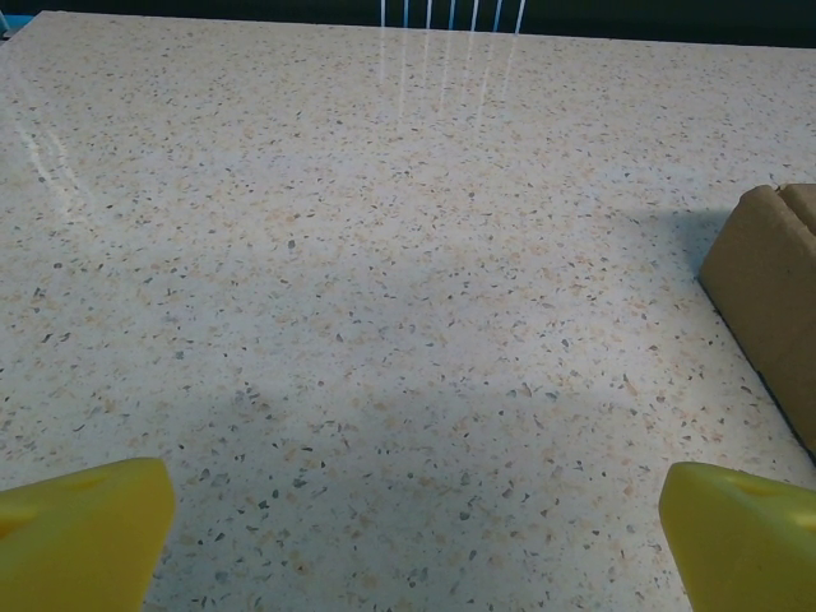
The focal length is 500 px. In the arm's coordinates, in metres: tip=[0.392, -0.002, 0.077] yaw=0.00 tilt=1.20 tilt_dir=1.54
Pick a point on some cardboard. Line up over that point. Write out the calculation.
Cardboard: at (757, 273)
Where the gripper would land: (399, 575)
Offset right in the image ~ 0.134 m
Offset up in the image ~ 0.099 m
Image right, in the arm's axes = (cos(yaw), sin(yaw)) = (cos(0.00), sin(0.00)) = (1.000, 0.000)
Image up, in the arm's axes = (-sin(yaw), cos(yaw)) = (0.000, 1.000)
Move = offset right * image right + offset up * image up = 0.134 * (1.000, 0.000) + 0.099 * (0.000, 1.000) = (0.134, 0.099) m
Target = tip + move = (0.392, -0.002) + (0.134, 0.099) = (0.526, 0.097) m
Distance to move = sqrt(0.134**2 + 0.099**2) = 0.167 m
Lined up already (within 0.02 m)? 0.167 >= 0.02, so no
